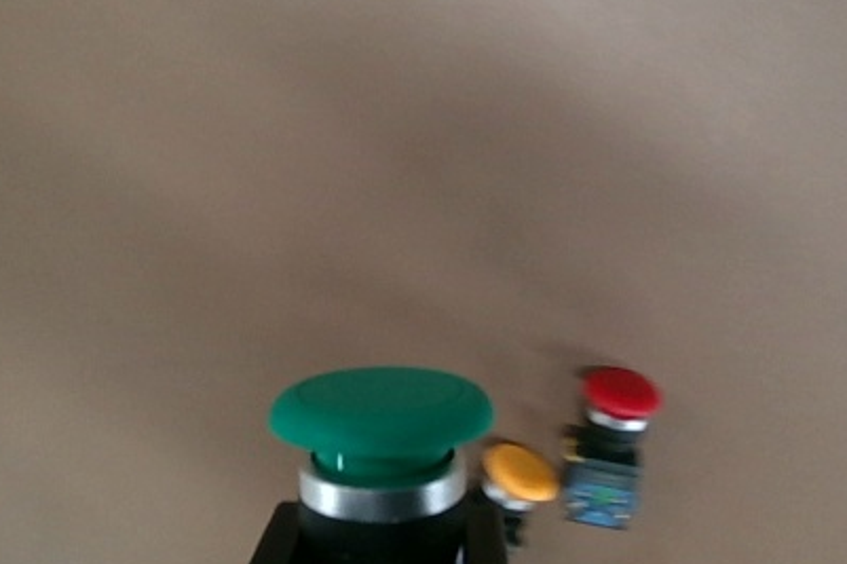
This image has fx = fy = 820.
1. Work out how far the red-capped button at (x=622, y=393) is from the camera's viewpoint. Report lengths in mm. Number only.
407
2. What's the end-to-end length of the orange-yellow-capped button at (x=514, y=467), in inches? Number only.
1.7
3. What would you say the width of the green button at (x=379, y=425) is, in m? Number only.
0.040
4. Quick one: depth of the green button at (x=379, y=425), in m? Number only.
0.141
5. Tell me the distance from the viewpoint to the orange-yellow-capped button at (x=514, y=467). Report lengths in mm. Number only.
426
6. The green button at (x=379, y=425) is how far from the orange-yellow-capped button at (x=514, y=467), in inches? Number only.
11.8
